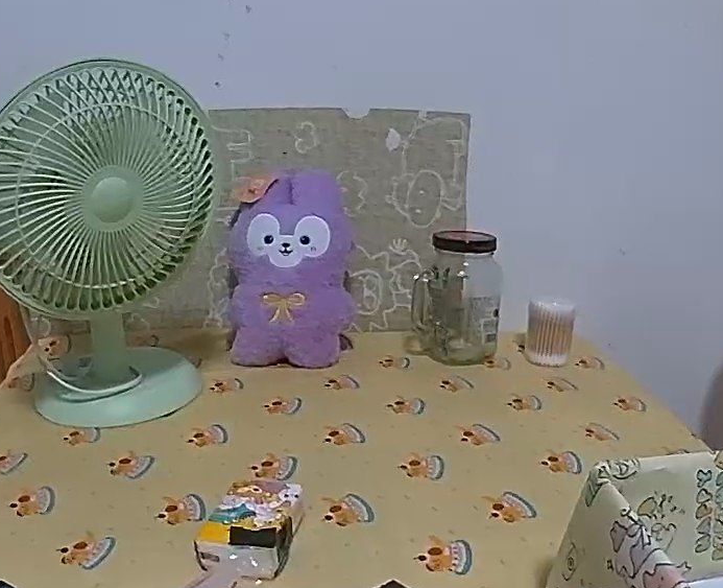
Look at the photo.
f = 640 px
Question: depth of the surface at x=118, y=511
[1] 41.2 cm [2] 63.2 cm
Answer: [1] 41.2 cm

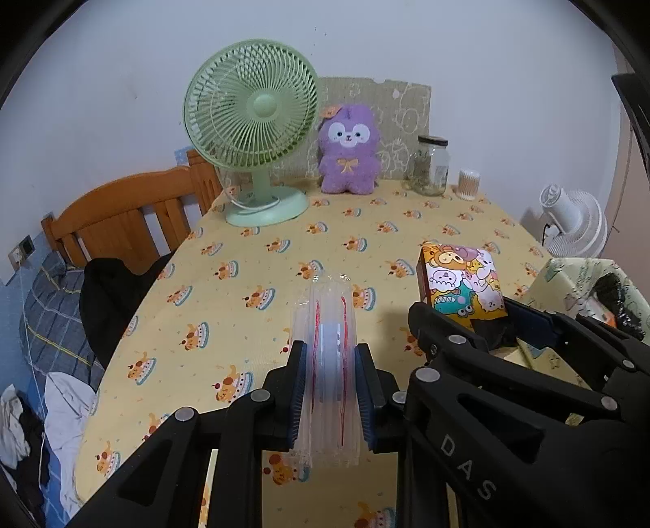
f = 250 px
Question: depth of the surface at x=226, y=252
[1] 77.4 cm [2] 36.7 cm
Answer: [2] 36.7 cm

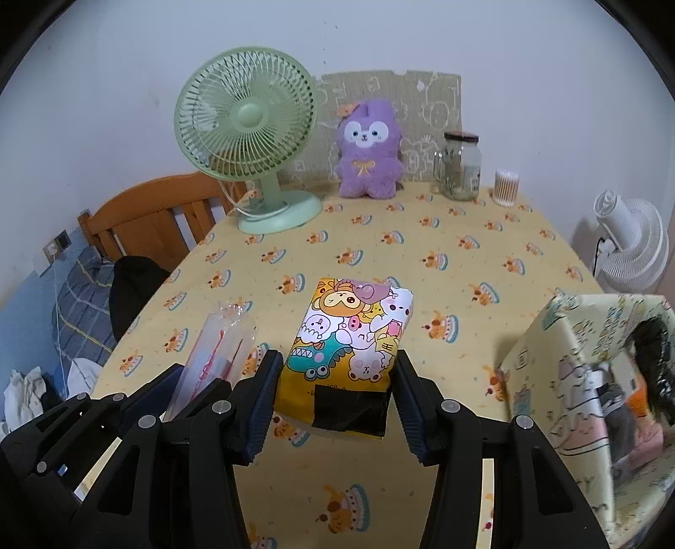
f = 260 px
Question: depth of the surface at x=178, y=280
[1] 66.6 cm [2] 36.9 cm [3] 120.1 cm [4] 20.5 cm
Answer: [2] 36.9 cm

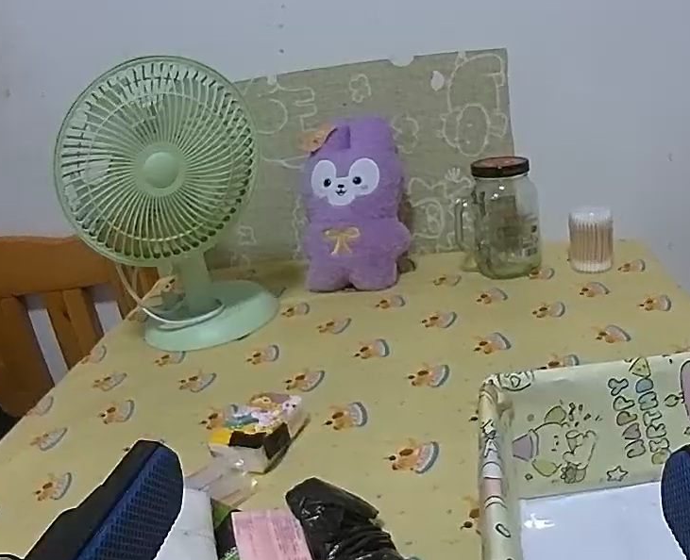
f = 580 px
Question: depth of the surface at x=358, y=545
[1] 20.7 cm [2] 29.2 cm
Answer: [2] 29.2 cm

